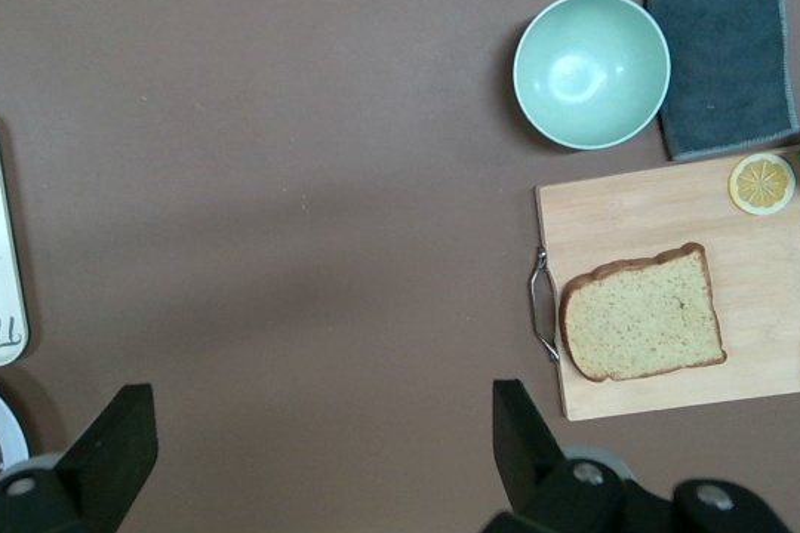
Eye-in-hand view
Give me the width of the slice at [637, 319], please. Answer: The slice at [637, 319] measures 13.8 cm across.
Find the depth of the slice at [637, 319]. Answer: From the viewpoint of this photo, the slice at [637, 319] is 52.9 cm away.
